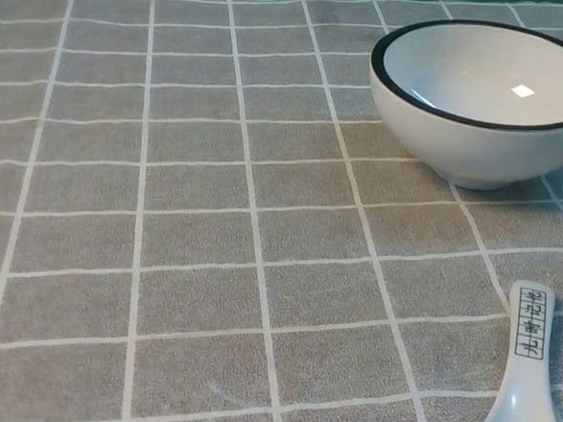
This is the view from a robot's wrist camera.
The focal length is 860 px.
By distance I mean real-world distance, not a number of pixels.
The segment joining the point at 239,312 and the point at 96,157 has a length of 12.3 cm.
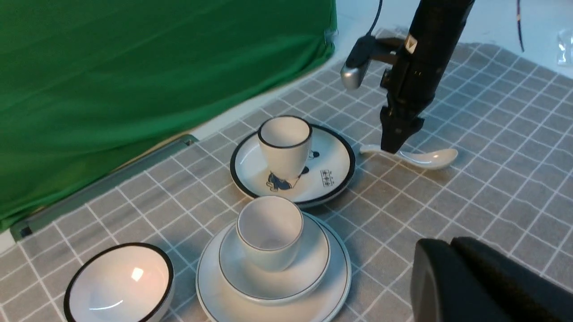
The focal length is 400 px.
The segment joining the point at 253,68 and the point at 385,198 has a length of 35.9 cm.
